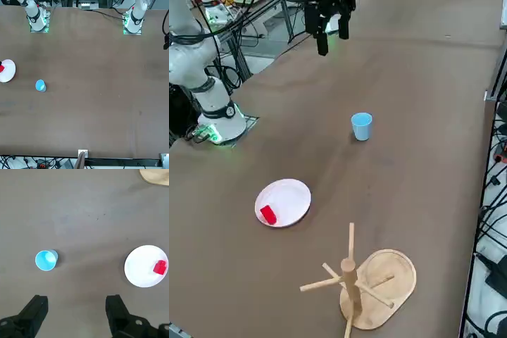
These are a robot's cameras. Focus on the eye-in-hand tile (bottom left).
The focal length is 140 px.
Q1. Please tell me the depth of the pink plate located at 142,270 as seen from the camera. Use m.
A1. About 0.578 m from the camera.

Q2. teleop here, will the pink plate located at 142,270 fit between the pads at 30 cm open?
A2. yes

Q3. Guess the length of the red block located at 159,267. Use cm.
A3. around 6.1 cm

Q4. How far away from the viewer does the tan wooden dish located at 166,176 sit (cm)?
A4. 50.5 cm from the camera.

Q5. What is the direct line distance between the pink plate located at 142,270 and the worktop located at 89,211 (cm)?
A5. The distance is about 33.2 cm.

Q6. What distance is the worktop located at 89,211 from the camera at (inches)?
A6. The depth is 21.2 in.

